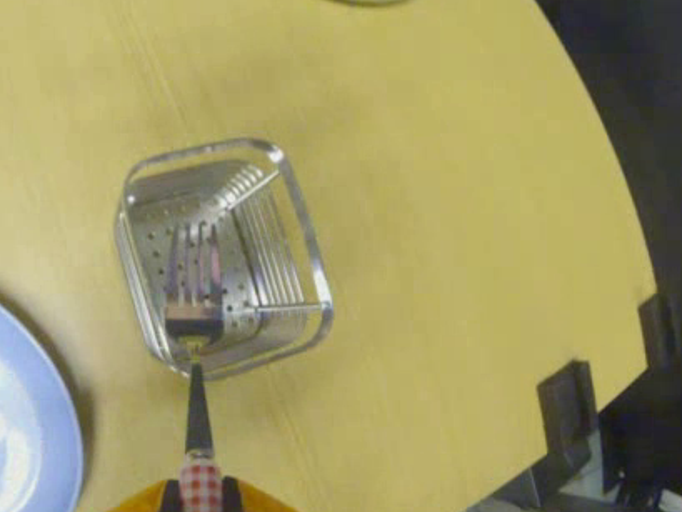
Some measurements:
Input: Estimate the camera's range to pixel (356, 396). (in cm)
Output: approx. 35.2 cm
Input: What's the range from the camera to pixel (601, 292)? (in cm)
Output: approx. 48.2 cm
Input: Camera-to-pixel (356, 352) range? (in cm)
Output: approx. 35.7 cm
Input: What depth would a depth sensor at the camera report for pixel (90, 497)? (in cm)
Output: approx. 26.4 cm
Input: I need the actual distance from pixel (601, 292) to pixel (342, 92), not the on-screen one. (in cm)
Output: approx. 31.6 cm
